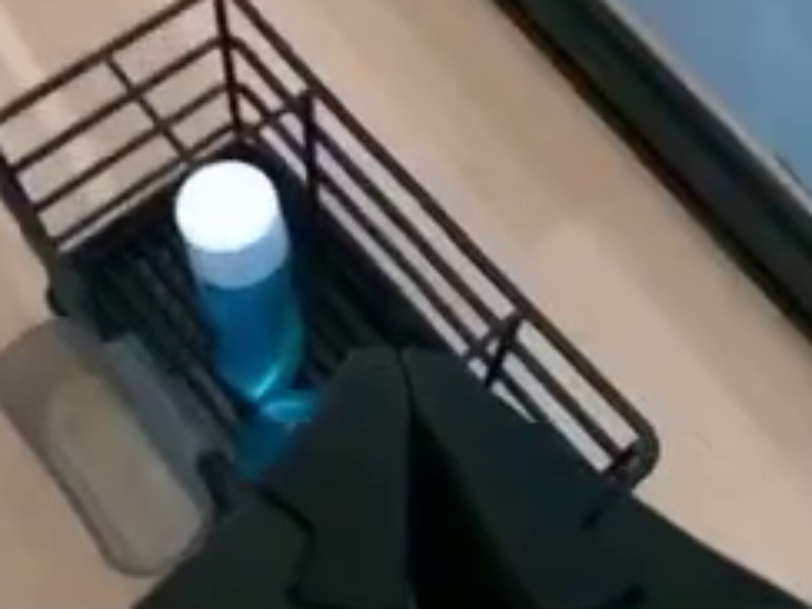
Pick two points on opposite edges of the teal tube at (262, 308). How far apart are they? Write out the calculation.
True size ≈ 2.4 cm
Edges: (205, 323), (298, 299)
Size in the image = sqrt((298 - 205)^2 + (323 - 299)^2) = 96 px
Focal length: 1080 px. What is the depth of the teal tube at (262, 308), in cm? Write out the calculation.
Depth = focal length * true size / size in the image = 1080 * 2.4 / 96 = 27.0 cm
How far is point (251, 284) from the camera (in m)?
0.249
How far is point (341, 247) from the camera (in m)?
0.337
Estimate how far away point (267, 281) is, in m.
0.252
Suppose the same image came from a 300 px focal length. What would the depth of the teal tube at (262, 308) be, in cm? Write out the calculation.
Depth = focal length * true size / size in the image = 300 * 2.4 / 96 = 7.5 cm
